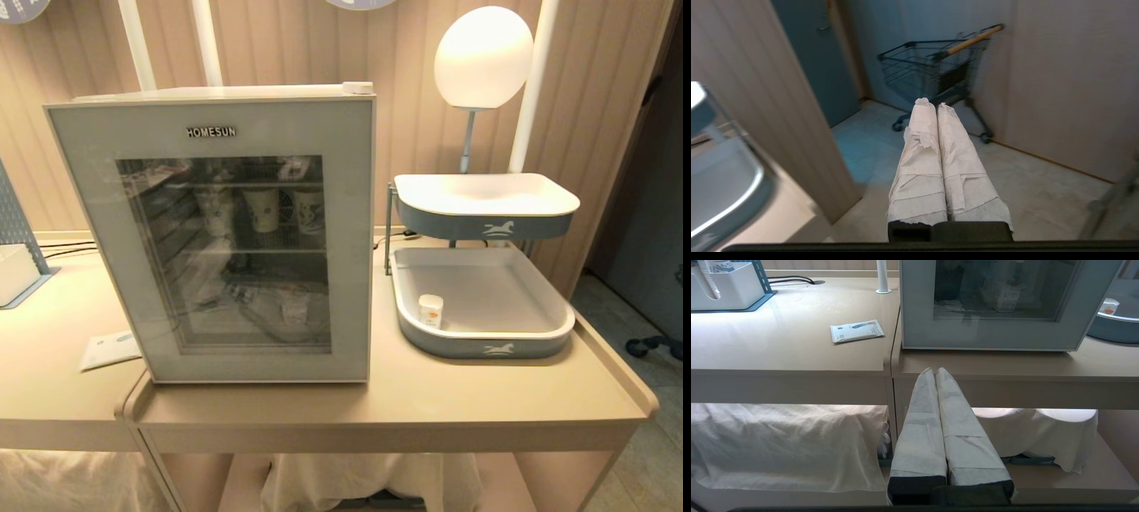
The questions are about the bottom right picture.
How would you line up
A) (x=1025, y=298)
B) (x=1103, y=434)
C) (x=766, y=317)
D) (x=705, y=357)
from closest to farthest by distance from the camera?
(x=1025, y=298) < (x=705, y=357) < (x=766, y=317) < (x=1103, y=434)

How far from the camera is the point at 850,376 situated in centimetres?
46.3

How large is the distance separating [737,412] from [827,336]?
0.51 metres

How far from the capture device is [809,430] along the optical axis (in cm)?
75.0

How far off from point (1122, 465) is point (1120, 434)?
0.365ft

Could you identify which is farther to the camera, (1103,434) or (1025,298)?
(1103,434)

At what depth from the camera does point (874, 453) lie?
0.79 m

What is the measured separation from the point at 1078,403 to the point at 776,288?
101.9 cm

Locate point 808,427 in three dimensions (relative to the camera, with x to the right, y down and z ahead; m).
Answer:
(-0.348, 0.122, 0.751)

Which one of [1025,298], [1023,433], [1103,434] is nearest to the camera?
[1025,298]

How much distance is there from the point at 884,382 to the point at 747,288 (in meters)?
0.57

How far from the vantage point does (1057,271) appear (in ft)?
1.30

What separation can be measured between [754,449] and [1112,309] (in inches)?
45.03

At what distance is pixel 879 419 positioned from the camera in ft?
2.49

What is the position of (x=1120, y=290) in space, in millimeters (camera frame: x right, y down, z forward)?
(693, -333, 777)

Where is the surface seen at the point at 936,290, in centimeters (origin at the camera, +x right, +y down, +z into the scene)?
(3.7, -18.1, 41.4)

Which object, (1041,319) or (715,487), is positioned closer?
(1041,319)

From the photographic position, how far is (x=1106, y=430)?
927 millimetres

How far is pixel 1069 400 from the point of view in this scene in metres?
0.50

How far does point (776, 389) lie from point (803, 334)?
0.16 metres

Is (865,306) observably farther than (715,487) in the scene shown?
No

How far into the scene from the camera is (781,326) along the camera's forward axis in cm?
60.1

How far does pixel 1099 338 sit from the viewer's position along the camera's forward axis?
1.859 ft
